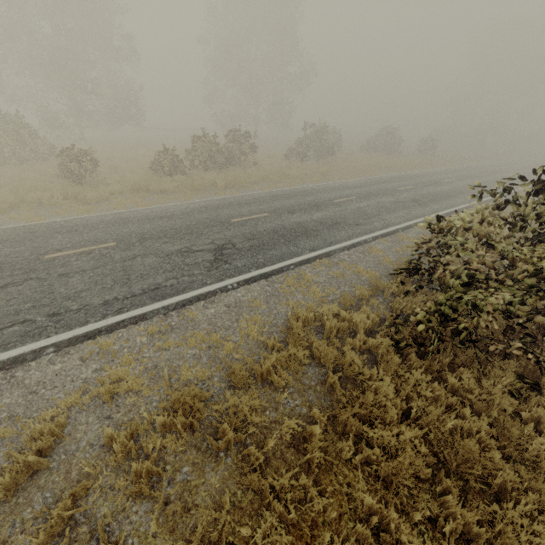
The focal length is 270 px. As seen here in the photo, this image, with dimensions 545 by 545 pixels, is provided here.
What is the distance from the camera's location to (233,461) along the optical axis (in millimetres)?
3695

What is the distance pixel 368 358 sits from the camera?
537 centimetres

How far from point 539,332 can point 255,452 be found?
6.29 m

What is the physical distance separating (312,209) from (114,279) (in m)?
8.71

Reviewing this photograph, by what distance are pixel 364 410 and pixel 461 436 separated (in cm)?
153

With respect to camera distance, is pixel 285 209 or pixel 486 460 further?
pixel 285 209

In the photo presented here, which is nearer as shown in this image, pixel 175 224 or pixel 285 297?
pixel 285 297

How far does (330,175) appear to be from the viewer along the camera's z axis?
2086cm

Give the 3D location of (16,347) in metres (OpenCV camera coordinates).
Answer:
(-4.60, 1.34, 4.90)

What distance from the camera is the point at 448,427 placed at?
3879 millimetres

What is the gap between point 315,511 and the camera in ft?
11.0

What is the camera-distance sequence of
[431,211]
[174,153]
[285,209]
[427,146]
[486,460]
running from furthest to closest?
[427,146] → [174,153] → [431,211] → [285,209] → [486,460]

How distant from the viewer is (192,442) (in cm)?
382

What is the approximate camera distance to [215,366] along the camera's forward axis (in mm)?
4941

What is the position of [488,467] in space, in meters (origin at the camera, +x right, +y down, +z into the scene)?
(2.89, 2.60, 3.65)

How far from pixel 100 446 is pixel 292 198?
487 inches

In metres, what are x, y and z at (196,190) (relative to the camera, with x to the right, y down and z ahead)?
(-4.26, -4.59, 15.22)

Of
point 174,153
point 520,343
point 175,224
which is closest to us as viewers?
point 520,343

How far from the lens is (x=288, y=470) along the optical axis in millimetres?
3711

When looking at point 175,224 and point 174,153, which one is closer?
point 175,224
